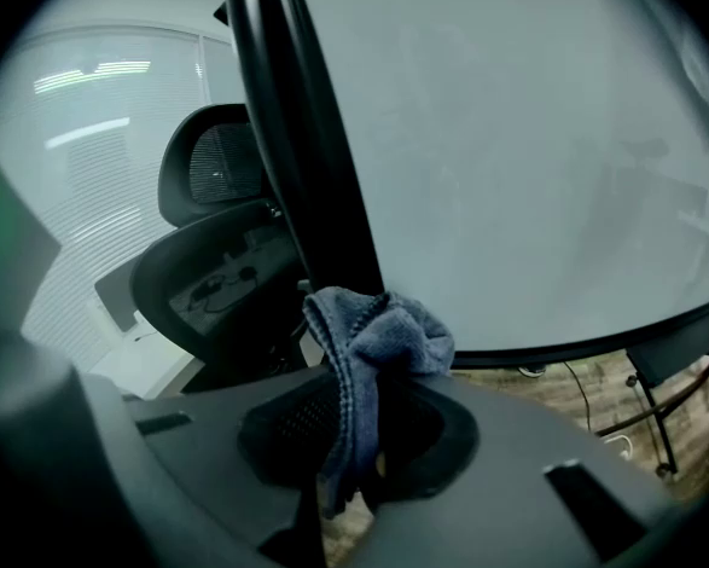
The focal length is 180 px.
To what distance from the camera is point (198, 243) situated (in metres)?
0.194

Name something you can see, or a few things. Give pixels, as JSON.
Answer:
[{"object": "cloth", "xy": [377, 336]}]

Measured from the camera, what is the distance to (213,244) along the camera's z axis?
8.49 inches

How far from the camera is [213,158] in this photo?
73.6 cm

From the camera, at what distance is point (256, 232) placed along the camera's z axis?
0.276m

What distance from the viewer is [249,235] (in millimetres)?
265
